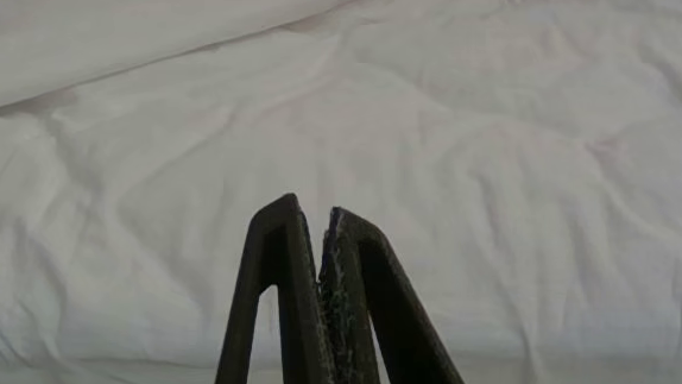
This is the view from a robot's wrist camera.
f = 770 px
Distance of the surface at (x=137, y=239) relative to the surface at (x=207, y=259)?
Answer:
Looks like 37 millimeters.
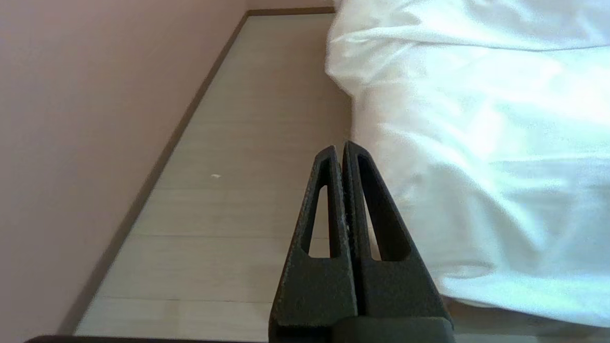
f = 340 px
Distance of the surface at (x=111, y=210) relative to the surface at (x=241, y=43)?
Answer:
Looks like 1356 millimeters.
